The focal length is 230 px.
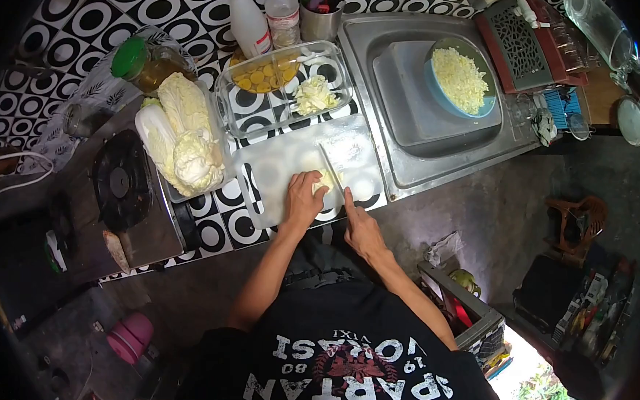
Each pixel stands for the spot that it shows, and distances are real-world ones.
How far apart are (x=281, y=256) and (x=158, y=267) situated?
356mm

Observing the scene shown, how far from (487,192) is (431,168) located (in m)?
1.329

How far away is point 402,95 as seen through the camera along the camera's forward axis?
480mm

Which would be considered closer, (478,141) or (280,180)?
(280,180)

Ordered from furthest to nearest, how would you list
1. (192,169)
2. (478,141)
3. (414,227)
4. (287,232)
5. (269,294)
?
(414,227)
(478,141)
(287,232)
(269,294)
(192,169)

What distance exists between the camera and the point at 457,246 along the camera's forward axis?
145.0 cm

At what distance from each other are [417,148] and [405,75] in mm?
223

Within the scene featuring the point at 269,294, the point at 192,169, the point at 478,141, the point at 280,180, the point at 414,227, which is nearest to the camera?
the point at 192,169

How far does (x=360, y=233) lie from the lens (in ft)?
1.432

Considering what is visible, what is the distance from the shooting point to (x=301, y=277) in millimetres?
466

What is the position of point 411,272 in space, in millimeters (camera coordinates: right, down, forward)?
(639, 512, 1423)

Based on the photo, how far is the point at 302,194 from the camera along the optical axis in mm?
442

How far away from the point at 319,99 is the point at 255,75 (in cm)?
17.1

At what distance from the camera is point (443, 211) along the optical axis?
1.405 m

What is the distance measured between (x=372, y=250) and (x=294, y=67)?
449 millimetres

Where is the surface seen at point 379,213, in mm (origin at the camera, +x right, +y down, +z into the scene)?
(375, 83, 1375)

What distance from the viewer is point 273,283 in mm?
381

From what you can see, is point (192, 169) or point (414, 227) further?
point (414, 227)

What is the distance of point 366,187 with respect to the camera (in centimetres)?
52.8

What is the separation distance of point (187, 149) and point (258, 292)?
276 millimetres

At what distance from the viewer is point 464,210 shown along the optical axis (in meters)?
1.409

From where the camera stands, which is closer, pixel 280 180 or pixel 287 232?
pixel 287 232

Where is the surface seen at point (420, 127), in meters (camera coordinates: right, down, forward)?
(0.238, -0.173, 0.478)
